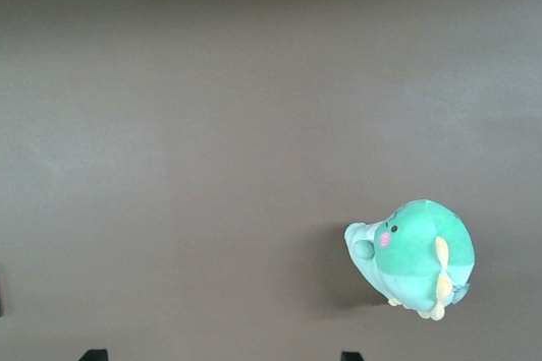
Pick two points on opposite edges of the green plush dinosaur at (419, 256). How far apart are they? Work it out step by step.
Physical size: about 11.4 cm
Opposite edges: (386, 221), (460, 299)
Apparent size = sqrt((460 - 386)^2 + (299 - 221)^2) = 108 px
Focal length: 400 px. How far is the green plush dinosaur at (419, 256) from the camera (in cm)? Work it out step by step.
Depth = focal length * physical size / apparent size = 400 * 11.4 / 108 = 42.2 cm
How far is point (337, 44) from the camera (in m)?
0.568
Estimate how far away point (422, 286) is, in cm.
42.0
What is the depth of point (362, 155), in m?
0.579
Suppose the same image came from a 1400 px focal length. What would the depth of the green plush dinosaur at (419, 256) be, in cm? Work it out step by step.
Depth = focal length * physical size / apparent size = 1400 * 11.4 / 108 = 147.8 cm
